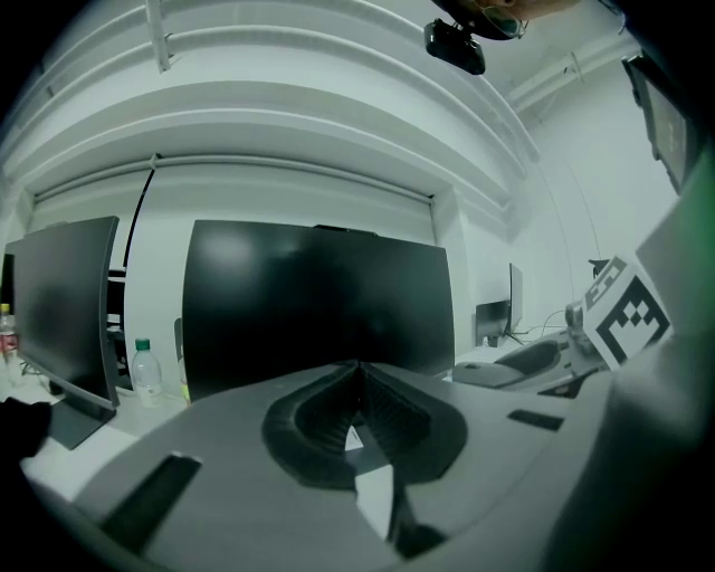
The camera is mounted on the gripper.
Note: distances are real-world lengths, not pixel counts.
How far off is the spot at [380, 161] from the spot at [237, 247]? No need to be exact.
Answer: 873mm
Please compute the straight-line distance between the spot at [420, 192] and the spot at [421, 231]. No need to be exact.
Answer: 288mm
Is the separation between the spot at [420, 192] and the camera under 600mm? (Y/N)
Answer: N
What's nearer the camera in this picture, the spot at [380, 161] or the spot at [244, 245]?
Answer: The spot at [244, 245]
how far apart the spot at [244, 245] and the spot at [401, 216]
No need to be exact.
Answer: 947mm
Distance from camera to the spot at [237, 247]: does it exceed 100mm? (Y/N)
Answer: Y
